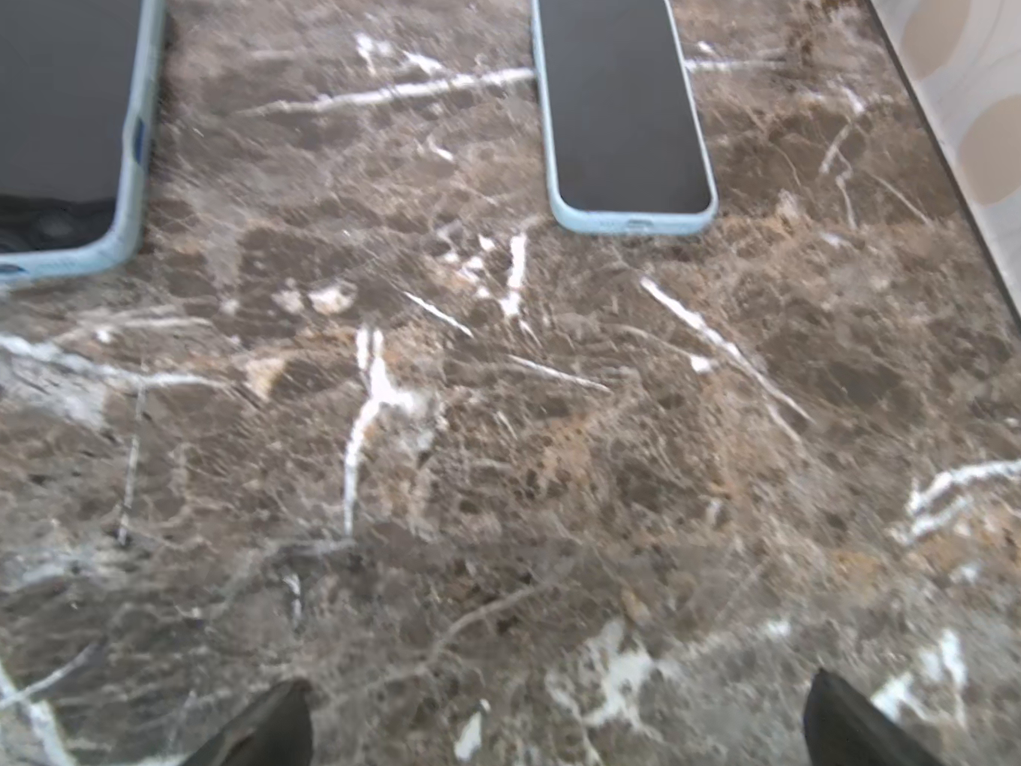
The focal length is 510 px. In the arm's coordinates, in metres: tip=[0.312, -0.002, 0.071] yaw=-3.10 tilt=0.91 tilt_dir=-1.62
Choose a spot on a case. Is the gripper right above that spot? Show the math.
Case: pixel (14, 265)
Spot straight below the gripper: (526, 691)
Gap right in the image ≈ -0.175 m
Gap up in the image ≈ 0.120 m
Image right, in the arm's axes = (cos(yaw), sin(yaw)) = (cos(-3.10), sin(-3.10)) = (-0.999, -0.042)
Image up, in the arm's axes = (-sin(yaw), cos(yaw)) = (0.042, -0.999)
Move = gap right · image right + gap up · image up = -0.175 · (-0.999, -0.042) + 0.120 · (0.042, -0.999) = (0.180, -0.113) m
New position = tip + move = (0.312, -0.002) + (0.180, -0.113) = (0.492, -0.115) m
Length of the move = √(0.180² + (-0.113)²) = 0.213 m
Lined up (within 0.02 m)? 0.213 ≥ 0.02, so no
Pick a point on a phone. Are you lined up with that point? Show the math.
Phone: pixel (630, 171)
Spot straight below the gripper: (526, 691)
Gap right in the image ≈ 0.040 m
Gap up in the image ≈ 0.190 m
Image right, in the arm's axes = (cos(yaw), sin(yaw)) = (cos(-3.10), sin(-3.10)) = (-0.999, -0.042)
Image up, in the arm's axes = (-sin(yaw), cos(yaw)) = (0.042, -0.999)
Move = gap right · image right + gap up · image up = 0.040 · (-0.999, -0.042) + 0.190 · (0.042, -0.999) = (-0.032, -0.191) m
New position = tip + move = (0.312, -0.002) + (-0.032, -0.191) = (0.280, -0.193) m
Length of the move = √((-0.032)² + (-0.191)²) = 0.194 m
Lined up (within 0.02 m)? 0.194 ≥ 0.02, so no
